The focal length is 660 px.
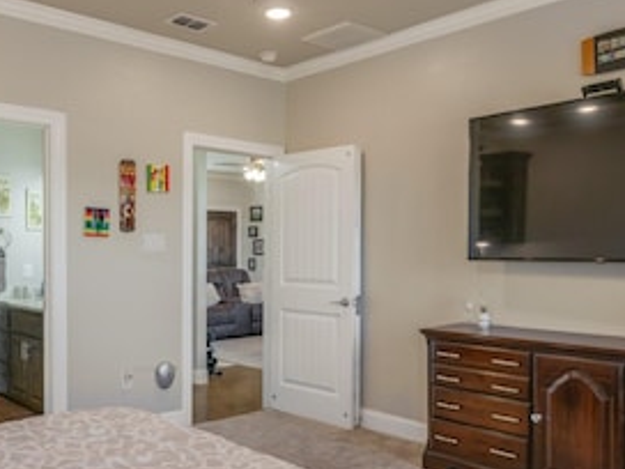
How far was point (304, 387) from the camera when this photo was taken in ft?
16.5

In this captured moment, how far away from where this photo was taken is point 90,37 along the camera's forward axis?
4.28 m

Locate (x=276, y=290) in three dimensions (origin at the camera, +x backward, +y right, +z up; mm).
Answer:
(-5272, -301, -462)

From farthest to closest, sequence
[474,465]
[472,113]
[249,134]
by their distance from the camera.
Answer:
1. [249,134]
2. [472,113]
3. [474,465]

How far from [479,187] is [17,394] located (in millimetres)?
3809

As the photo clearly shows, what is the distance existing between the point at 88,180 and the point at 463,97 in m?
2.44

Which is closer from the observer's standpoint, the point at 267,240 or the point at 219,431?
the point at 219,431

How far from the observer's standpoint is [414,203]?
183 inches

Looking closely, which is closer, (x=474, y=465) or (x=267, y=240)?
(x=474, y=465)

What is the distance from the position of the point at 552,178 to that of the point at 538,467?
1.55 m

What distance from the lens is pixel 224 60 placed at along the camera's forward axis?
504cm

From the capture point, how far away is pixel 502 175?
4037 mm

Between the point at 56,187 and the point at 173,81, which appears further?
the point at 173,81

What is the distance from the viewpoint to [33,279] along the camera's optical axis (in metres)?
5.65

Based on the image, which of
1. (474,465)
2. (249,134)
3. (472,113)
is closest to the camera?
(474,465)

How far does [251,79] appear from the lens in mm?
5281

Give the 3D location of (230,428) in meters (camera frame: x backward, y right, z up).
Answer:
(-4.59, -0.59, -1.40)

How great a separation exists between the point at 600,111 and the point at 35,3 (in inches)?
126

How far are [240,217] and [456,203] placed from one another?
7179 millimetres

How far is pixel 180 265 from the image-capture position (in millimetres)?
4647

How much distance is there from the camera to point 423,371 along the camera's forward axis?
450 centimetres

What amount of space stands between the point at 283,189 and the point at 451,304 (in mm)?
1648

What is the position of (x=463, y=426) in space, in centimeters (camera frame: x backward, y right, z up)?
(-373, 83, -109)
